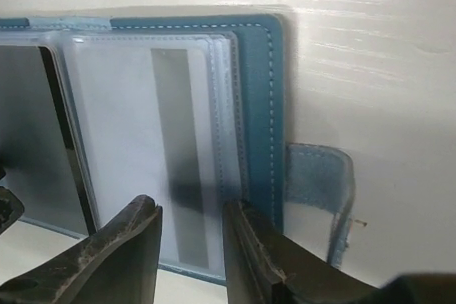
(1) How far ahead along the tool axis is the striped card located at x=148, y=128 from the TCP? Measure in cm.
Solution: 2.6cm
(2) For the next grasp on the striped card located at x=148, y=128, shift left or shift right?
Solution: left
